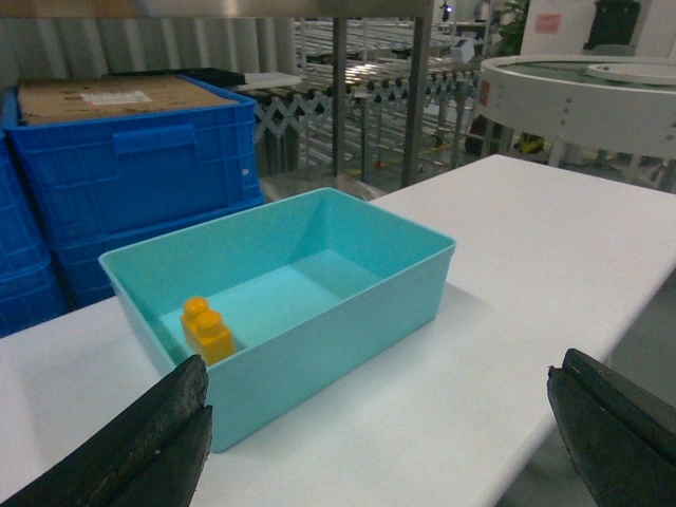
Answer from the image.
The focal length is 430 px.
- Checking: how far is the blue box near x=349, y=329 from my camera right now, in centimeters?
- 39.6 centimeters, roughly.
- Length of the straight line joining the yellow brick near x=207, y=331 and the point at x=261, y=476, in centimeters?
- Around 14.7 centimeters.
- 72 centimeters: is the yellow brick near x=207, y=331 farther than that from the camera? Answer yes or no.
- no
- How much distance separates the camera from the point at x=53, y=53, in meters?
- I'd say 1.713 meters.
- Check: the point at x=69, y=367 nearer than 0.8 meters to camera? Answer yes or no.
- yes
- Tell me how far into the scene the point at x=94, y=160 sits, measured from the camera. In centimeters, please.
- The camera is 55.4 centimeters from the point at x=94, y=160.
